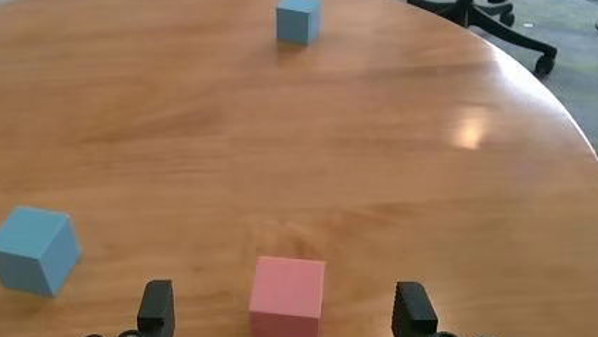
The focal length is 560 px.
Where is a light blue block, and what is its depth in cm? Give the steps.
Position in the image: (299, 13)
Edge pixels: (276, 19), (321, 19)
Apparent size = 321 − 276 = 45 px
Physical size ≈ 3.9 cm
Distance from the camera = focal length × physical size ÷ apparent size = 560 × 3.9 ÷ 45 = 48.5 cm
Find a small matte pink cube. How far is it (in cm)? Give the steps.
Position in the image: (286, 299)
Edge pixels: (251, 302), (320, 309)
Apparent size = √((320 − 251)² + (309 − 302)²) = 69 px
Physical size ≈ 2.9 cm
Distance from the camera = focal length × physical size ÷ apparent size = 560 × 2.9 ÷ 69 = 23.5 cm
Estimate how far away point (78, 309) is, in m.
0.272
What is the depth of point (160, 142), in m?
0.377
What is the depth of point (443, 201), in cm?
32.0
